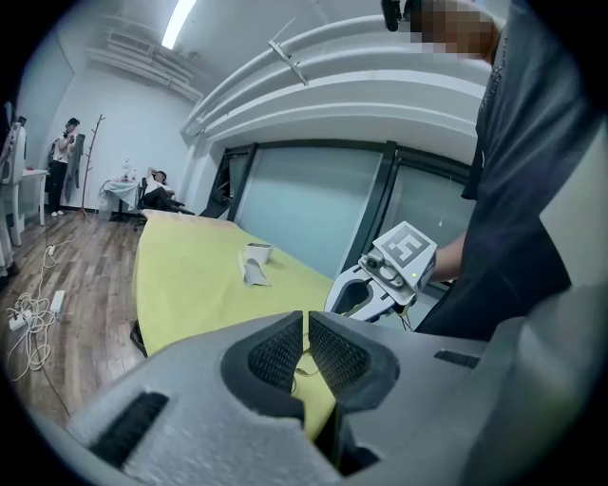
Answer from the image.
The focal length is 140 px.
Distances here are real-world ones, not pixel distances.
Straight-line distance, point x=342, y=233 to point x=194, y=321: 107 cm.
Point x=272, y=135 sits 140 cm from the camera.
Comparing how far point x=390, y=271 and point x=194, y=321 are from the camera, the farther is point x=194, y=321.
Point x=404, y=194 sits 98 cm from the camera.
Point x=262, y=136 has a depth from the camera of 149 cm.
